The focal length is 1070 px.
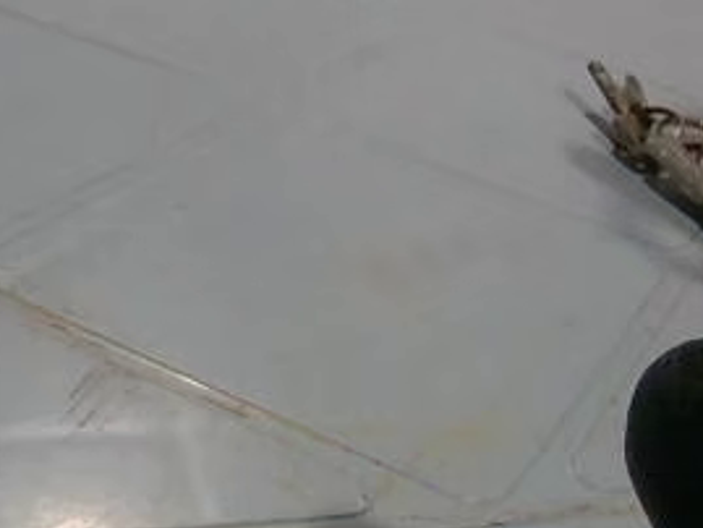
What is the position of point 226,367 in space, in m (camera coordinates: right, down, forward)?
(-0.022, 0.018, 0.181)

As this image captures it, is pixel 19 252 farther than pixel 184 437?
Yes

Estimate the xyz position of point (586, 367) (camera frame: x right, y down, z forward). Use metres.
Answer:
(0.044, 0.020, 0.206)

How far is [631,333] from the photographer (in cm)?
21.9

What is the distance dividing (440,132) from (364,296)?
0.085 metres

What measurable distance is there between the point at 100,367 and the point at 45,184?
60 millimetres

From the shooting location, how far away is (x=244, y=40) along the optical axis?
304mm

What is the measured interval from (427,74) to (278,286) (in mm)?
126

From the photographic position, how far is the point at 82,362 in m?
0.173

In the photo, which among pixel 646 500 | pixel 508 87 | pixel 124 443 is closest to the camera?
pixel 646 500

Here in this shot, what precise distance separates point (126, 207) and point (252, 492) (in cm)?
8.1

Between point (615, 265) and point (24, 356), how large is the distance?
0.133m

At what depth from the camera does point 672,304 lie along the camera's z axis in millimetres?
232

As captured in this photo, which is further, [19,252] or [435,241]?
[435,241]

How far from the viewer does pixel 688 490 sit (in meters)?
0.097

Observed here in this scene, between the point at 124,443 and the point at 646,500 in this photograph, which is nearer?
the point at 646,500

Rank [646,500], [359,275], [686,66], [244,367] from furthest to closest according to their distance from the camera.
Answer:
[686,66] → [359,275] → [244,367] → [646,500]

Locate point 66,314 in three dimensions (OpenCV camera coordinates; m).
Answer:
(-0.051, 0.009, 0.183)

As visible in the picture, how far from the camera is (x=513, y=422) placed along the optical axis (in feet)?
0.613

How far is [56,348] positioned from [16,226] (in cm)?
3.9

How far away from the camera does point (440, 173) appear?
0.258 metres

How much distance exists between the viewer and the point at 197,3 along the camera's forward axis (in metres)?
0.323

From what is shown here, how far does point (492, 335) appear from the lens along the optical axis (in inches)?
8.14
